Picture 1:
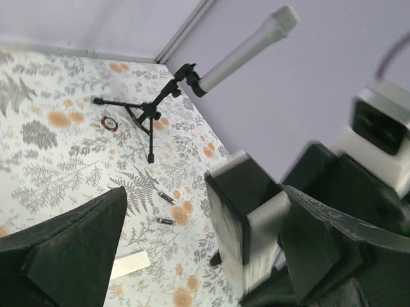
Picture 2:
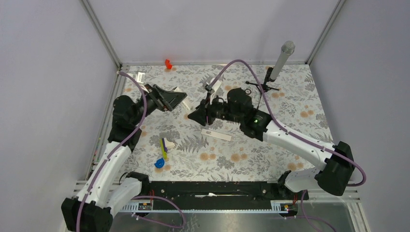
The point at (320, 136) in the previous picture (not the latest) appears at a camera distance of thirty-two inches.
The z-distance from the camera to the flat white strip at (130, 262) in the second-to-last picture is eighteen inches.
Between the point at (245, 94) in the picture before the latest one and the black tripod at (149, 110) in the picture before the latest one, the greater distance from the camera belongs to the point at (245, 94) in the picture before the latest one.
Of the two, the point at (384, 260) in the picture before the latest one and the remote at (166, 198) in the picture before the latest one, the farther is the remote at (166, 198) in the picture before the latest one.
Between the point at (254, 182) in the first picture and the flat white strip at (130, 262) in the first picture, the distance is sixteen inches.
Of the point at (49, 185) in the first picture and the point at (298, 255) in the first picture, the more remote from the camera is the point at (49, 185) in the first picture.
